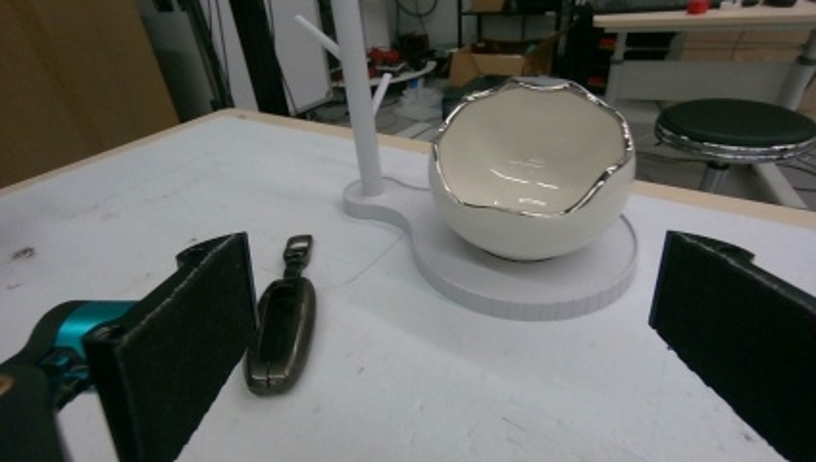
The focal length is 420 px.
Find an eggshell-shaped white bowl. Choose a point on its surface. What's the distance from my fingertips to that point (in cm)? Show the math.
Where the fingertips would meet: at (440, 254), depth: about 11.2 cm
Eggshell-shaped white bowl: at (532, 170), depth: about 33.5 cm
Forward = object depth - fingertip depth = 33.5 - 11.2 = 22.3 cm
Right of the fingertips: about 9.1 cm
Down from the fingertips: about -5.5 cm
Straight-line distance = sqrt(forward^2 + right^2 + down^2) = sqrt(22.3^2 + 9.1^2 + (-5.5)^2) = 24.7 cm
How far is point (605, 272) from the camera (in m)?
0.281
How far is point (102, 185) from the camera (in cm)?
49.3
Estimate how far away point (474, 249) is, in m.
0.312
